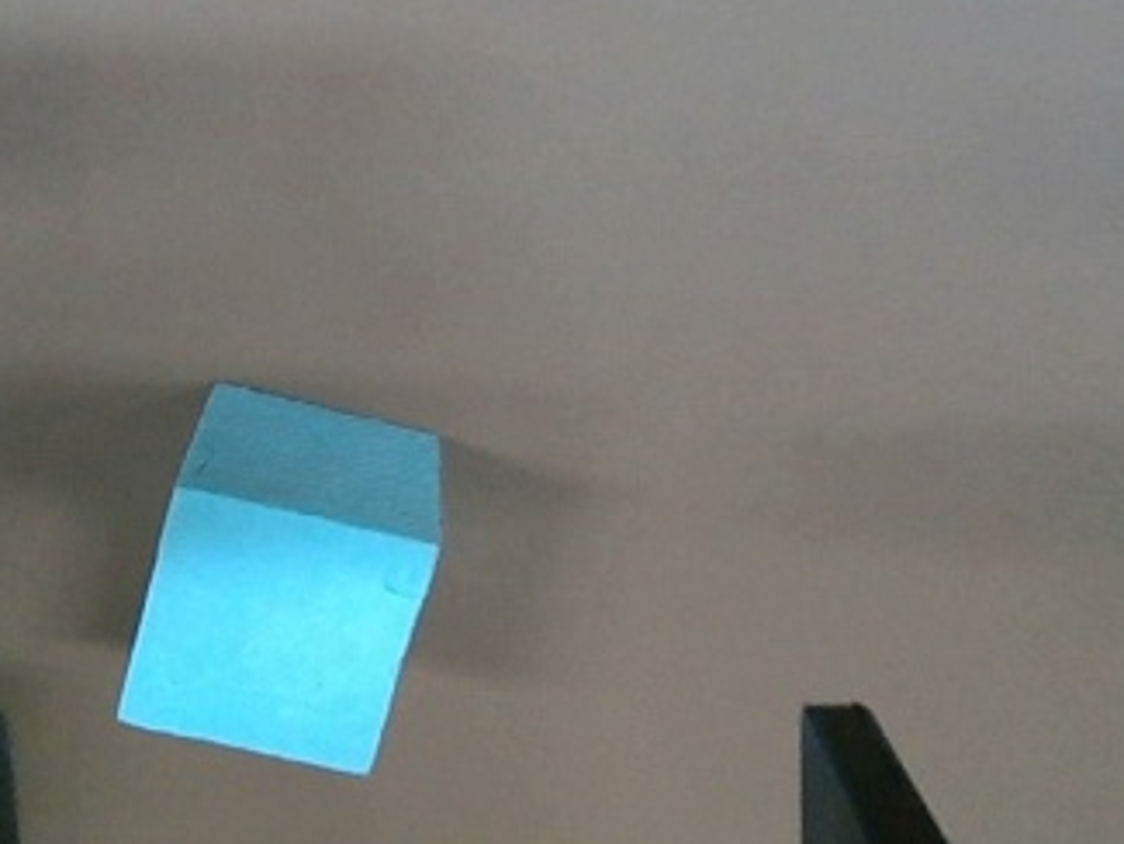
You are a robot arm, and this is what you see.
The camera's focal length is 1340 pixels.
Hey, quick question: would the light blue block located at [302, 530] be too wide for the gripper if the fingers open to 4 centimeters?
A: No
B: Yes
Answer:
B
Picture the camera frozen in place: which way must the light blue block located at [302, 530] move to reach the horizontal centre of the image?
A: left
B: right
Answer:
B
